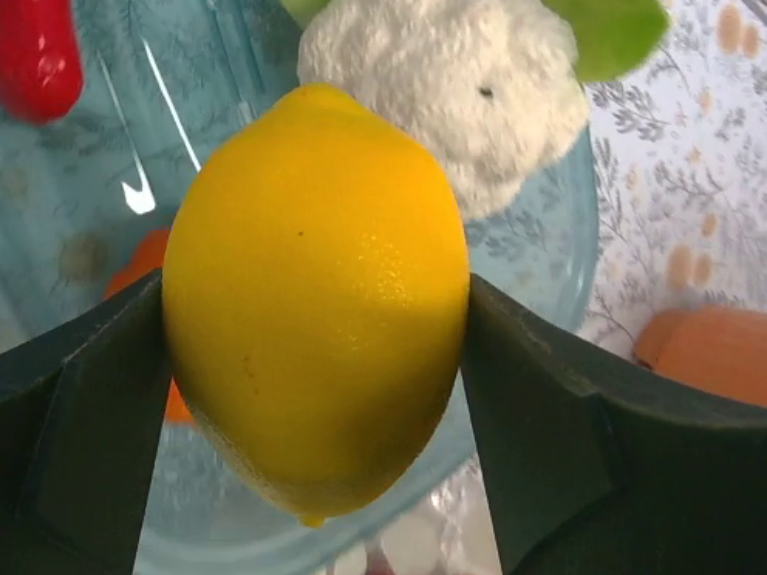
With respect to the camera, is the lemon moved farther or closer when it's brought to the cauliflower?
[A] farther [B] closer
A
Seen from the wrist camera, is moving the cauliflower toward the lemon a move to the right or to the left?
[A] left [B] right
A
